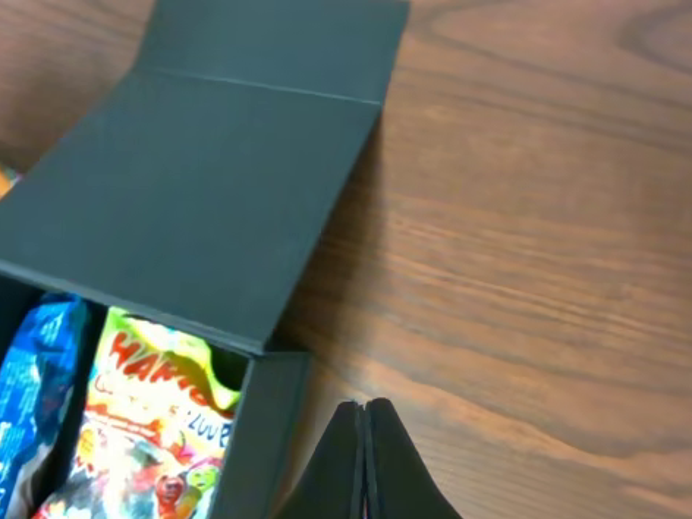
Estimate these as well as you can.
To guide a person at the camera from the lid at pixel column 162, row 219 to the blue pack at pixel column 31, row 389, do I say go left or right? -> Left.
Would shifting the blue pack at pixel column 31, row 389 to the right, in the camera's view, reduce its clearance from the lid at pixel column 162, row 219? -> Yes.
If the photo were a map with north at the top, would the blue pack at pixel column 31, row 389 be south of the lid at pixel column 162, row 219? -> Yes.
